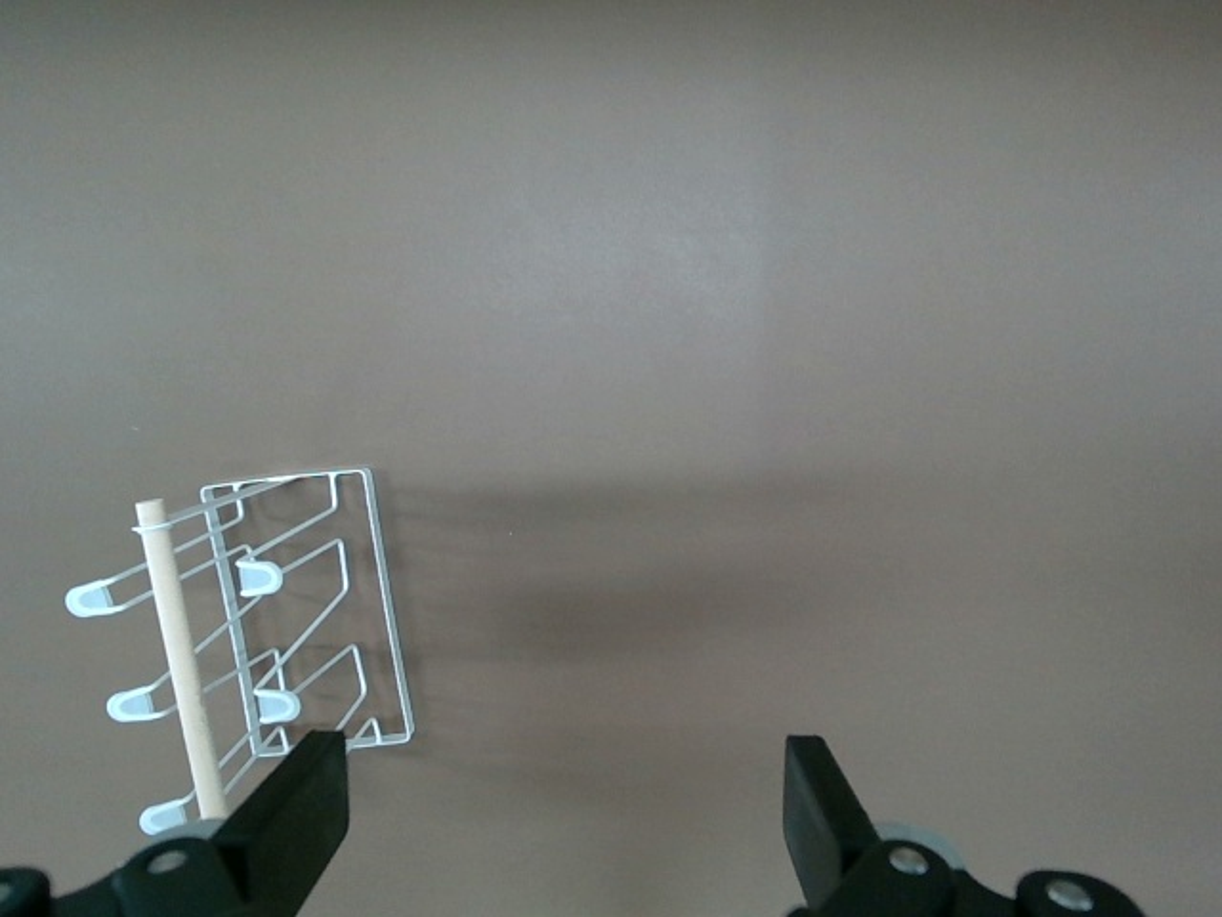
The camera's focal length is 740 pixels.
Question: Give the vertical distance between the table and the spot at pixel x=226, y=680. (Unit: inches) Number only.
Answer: 1.1

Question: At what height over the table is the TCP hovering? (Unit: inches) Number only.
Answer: 16.0

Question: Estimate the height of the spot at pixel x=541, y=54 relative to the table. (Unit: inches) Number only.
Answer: 0.0

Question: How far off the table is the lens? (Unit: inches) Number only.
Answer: 22.0

